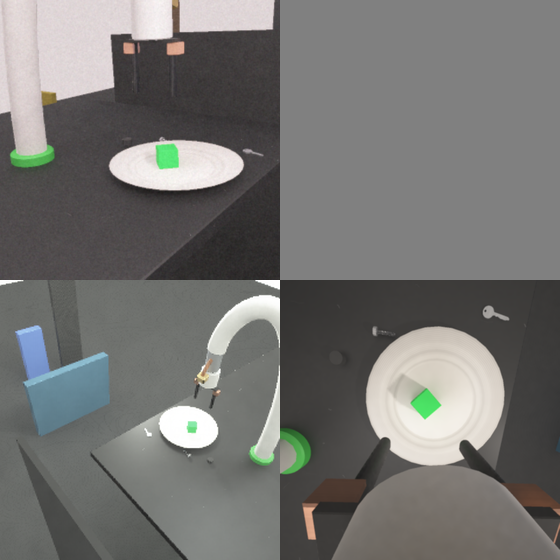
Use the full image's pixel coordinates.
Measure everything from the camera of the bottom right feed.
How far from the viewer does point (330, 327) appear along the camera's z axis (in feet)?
0.85

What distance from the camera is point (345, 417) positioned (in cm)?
29.3

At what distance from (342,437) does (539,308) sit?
4.845ft

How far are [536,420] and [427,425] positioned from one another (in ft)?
4.33

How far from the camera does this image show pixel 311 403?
0.29 meters

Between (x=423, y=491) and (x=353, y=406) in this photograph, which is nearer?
(x=423, y=491)

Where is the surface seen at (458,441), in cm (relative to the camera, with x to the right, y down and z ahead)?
(7.6, 4.2, 29.6)

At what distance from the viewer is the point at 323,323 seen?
0.26 meters

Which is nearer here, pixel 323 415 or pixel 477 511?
pixel 477 511

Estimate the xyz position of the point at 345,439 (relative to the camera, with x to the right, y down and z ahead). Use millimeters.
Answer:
(-150, 39, 303)

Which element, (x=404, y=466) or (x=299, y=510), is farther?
(x=299, y=510)

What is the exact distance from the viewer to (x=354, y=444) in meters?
0.31

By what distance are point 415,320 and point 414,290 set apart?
44 millimetres

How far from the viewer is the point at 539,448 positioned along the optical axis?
128.2cm

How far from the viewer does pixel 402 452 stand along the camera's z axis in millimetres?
295

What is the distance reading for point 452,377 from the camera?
0.27m

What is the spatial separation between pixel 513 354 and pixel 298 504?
0.54 m

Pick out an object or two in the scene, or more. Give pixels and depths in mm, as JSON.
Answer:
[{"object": "key", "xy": [491, 313], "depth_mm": 253}, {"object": "bolt", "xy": [381, 332], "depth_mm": 252}, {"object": "cube", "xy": [425, 403], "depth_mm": 247}, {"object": "plate", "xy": [451, 383], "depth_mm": 277}]
